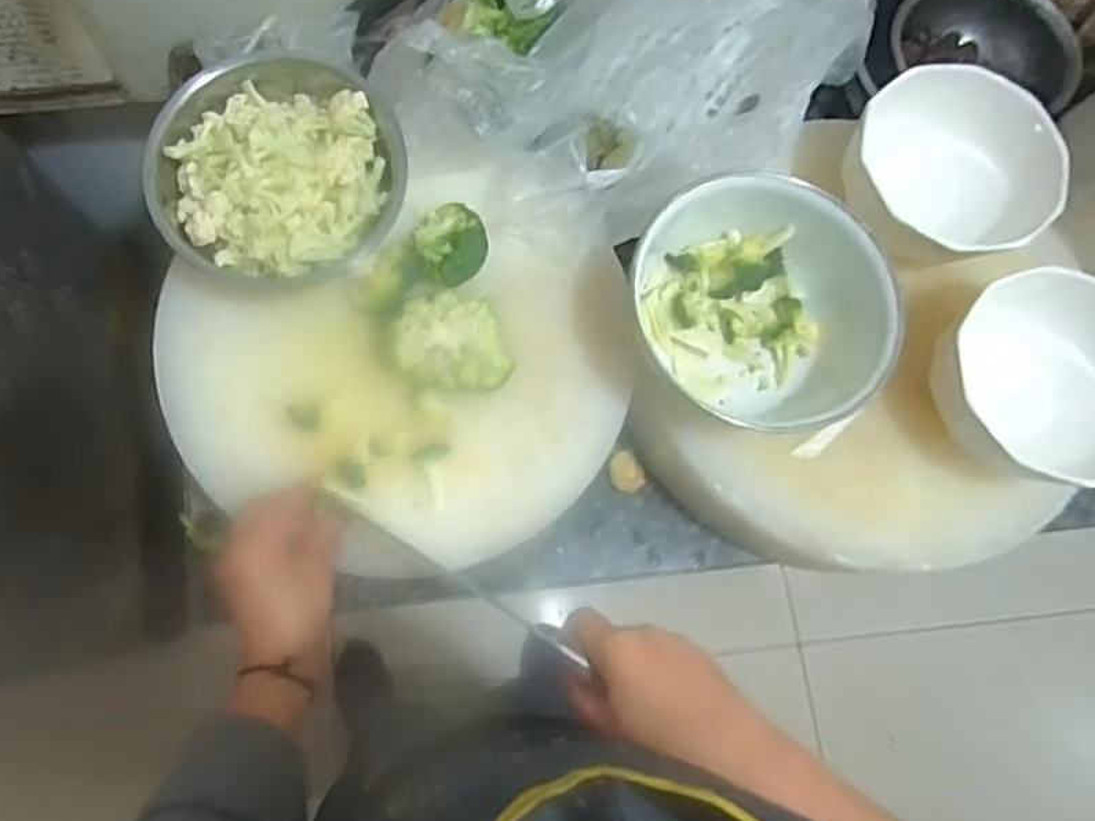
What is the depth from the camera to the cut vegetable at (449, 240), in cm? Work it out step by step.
Edge pixels: (451, 202), (450, 288)
Actual span across the view ≈ 6.7 cm
Span in pixels = √((451 − 450)² + (288 − 202)²) = 86 px
Focal length ≈ 810 px
Depth = focal length × actual span ÷ span in pixels = 810 × 6.7 ÷ 86 = 63.1 cm
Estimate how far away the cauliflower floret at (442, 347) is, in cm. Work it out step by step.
Edge pixels: (386, 344), (505, 344)
Actual span across the view ≈ 9.0 cm
Span in pixels = 505 − 386 = 119 px
Depth = focal length × actual span ÷ span in pixels = 810 × 9.0 ÷ 119 = 61.3 cm
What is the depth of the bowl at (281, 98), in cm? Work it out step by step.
Edge pixels: (142, 170), (406, 170)
Actual span across the view ≈ 19.9 cm
Span in pixels = 406 − 142 = 264 px
Depth = focal length × actual span ÷ span in pixels = 810 × 19.9 ÷ 264 = 61.1 cm
